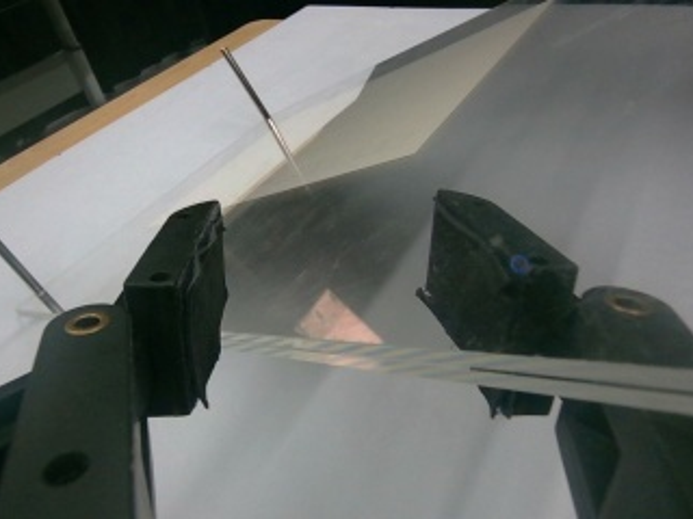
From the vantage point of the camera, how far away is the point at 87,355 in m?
0.067

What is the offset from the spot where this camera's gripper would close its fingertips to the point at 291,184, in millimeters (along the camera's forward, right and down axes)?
(213, -33, -47)

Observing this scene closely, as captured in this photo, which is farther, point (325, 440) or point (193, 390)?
point (325, 440)

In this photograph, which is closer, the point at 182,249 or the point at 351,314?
the point at 182,249

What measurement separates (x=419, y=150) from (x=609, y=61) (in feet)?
0.642

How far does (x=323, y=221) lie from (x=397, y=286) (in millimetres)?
74

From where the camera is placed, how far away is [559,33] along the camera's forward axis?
45.6cm

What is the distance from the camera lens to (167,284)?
77mm

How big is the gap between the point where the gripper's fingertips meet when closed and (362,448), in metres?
0.108

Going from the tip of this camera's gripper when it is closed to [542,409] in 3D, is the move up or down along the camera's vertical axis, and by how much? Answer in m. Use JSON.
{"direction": "down", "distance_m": 0.029}

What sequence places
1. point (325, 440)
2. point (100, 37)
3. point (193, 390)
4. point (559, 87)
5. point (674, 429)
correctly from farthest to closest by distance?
point (100, 37)
point (559, 87)
point (325, 440)
point (193, 390)
point (674, 429)

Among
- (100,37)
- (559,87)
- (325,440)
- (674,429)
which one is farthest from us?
(100,37)

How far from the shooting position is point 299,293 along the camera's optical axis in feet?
0.804

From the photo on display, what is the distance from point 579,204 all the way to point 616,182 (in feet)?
0.102

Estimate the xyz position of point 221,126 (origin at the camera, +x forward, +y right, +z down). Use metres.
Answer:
(0.404, -0.110, -0.117)

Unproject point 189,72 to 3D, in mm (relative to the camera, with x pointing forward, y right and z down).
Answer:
(562, -194, -231)

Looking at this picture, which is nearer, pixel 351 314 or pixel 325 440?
pixel 325 440

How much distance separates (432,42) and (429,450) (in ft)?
1.377

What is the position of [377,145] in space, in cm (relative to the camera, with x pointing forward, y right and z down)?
(34.8, 2.2, -8.3)

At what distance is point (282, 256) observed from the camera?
26.8 centimetres

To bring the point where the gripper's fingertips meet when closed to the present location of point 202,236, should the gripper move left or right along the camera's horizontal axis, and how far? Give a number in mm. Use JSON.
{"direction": "left", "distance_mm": 25}

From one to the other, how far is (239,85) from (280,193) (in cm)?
21.3

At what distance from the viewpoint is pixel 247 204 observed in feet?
1.004

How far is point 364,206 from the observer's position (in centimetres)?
29.7

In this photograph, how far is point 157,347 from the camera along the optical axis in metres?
0.080

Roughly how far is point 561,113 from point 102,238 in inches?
13.15

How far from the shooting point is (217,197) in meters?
0.313
